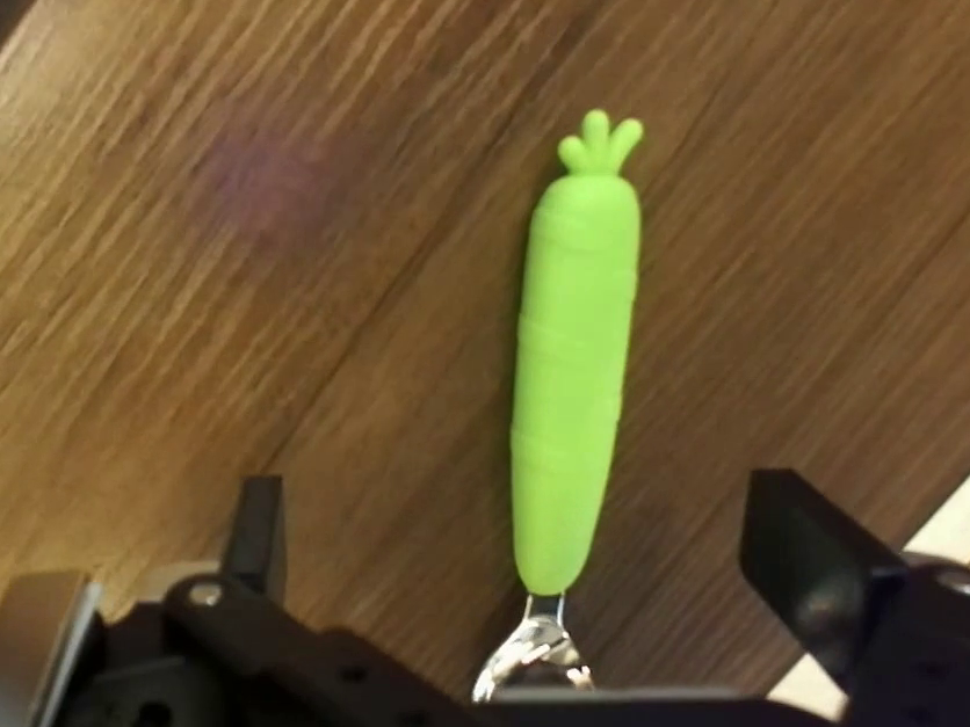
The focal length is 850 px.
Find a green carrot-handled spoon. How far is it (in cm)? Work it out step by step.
Position in the image: (567, 402)
Edge pixels: (514, 403), (619, 415)
Size in the image = √((619 - 514)² + (415 - 403)²) = 106 px
Actual size ≈ 2.2 cm
Depth = focal length · actual size / size in the image = 850 · 2.2 / 106 = 17.6 cm
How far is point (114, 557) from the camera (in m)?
0.18
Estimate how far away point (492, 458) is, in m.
0.18
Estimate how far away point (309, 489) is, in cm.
17.9
